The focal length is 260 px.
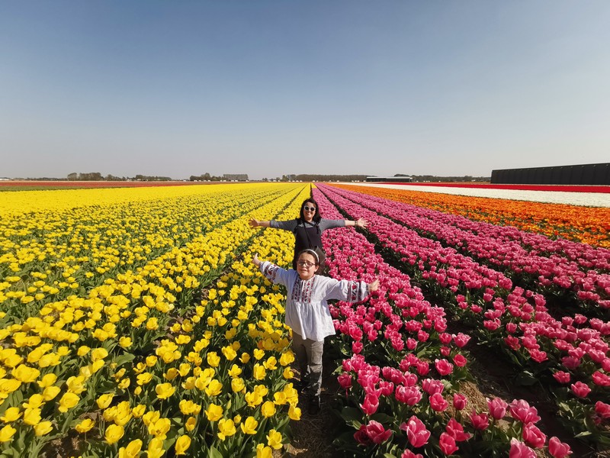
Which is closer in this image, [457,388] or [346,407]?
[346,407]

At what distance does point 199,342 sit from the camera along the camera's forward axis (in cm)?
287

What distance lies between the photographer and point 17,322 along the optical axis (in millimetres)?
3617

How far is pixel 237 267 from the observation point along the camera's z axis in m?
5.19

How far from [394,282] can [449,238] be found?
16.6 feet

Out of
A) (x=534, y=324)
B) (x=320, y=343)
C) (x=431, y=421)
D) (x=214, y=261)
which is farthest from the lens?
(x=214, y=261)

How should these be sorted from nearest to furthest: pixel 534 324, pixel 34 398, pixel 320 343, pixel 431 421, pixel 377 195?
pixel 34 398
pixel 431 421
pixel 320 343
pixel 534 324
pixel 377 195

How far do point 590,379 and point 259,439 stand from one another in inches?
135

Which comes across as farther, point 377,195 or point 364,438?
point 377,195

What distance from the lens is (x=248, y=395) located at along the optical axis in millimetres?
2203

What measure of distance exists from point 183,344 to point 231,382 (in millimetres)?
1052

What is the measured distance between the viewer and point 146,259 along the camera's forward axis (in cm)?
615

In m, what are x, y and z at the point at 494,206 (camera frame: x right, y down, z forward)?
(11.15, -1.32, 15.59)

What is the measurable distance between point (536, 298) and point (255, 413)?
426 cm

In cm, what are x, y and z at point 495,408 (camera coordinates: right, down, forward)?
(146, 137, 204)

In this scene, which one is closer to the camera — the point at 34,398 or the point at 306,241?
the point at 34,398

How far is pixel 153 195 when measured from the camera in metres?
24.3

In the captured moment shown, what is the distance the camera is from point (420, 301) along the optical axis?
13.2ft

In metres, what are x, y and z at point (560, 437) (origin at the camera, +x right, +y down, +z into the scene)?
(2.50, 2.05, 2.60)

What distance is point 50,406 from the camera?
7.69ft

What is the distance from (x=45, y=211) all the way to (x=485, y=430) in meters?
16.3

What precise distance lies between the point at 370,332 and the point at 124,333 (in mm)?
3211

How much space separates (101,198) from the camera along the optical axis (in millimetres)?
18172
